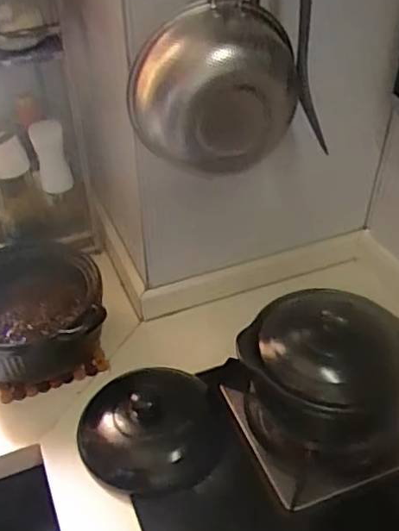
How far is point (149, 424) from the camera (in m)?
0.71
